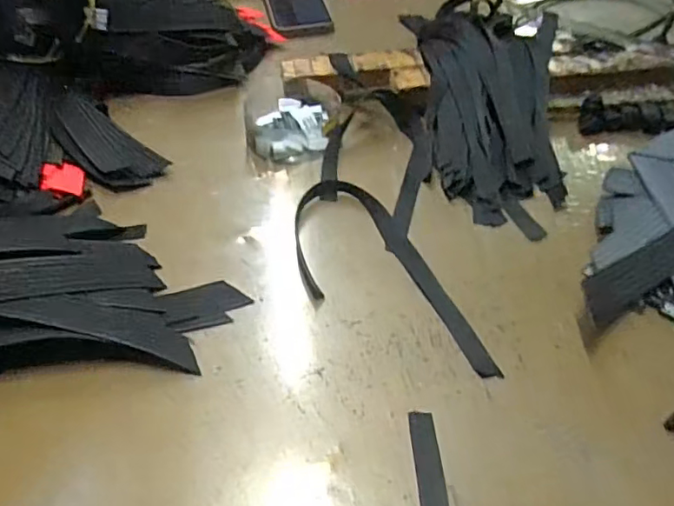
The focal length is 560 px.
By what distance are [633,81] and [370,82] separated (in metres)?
0.283

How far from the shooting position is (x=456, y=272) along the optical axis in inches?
18.43

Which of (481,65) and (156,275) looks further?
(481,65)

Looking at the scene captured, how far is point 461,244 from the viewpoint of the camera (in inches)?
19.22

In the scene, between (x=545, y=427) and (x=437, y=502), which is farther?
(x=545, y=427)

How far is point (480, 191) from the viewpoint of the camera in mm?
527

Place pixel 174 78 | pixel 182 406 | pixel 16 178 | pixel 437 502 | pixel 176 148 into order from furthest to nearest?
1. pixel 174 78
2. pixel 176 148
3. pixel 16 178
4. pixel 182 406
5. pixel 437 502

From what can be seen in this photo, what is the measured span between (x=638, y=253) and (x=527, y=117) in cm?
18.1

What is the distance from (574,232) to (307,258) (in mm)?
233

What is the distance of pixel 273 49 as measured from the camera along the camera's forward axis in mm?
714

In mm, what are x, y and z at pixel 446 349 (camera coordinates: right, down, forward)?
(81, 72, 422)

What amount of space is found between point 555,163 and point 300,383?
338 mm

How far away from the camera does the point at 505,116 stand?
1.889 ft

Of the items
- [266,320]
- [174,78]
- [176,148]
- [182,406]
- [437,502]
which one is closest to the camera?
[437,502]

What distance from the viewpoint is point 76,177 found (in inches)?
20.74

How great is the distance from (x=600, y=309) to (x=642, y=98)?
0.300 metres

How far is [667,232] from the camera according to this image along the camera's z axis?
0.494 metres

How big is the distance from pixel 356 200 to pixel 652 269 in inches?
9.84

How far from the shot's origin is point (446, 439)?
1.229 ft

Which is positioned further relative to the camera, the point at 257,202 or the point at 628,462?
the point at 257,202

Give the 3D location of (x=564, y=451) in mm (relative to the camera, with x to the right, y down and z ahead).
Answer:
(149, 130, 378)

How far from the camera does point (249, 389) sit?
15.52 inches

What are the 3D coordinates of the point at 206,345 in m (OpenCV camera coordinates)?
(-0.099, 0.070, 0.416)
